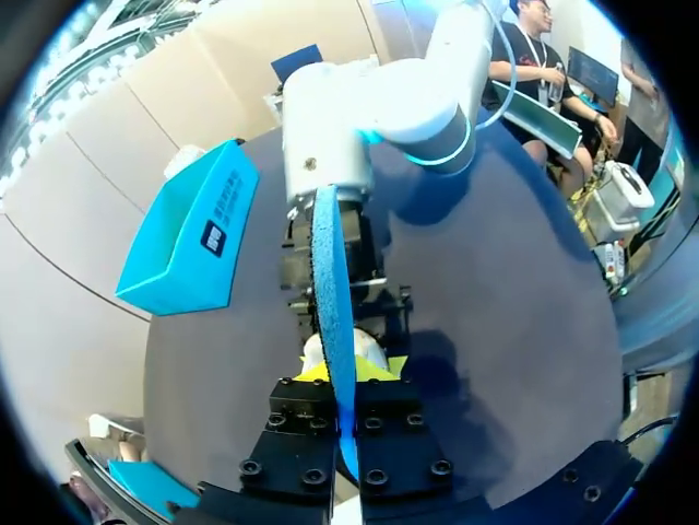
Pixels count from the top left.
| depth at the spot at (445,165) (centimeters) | 24.7 |
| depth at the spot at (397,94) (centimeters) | 17.0 |
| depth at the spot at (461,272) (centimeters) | 28.4 |
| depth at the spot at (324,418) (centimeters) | 7.4 |
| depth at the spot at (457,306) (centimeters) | 26.6 |
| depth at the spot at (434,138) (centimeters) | 18.7 |
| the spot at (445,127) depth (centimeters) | 17.5 |
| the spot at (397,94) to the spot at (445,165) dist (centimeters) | 11.3 |
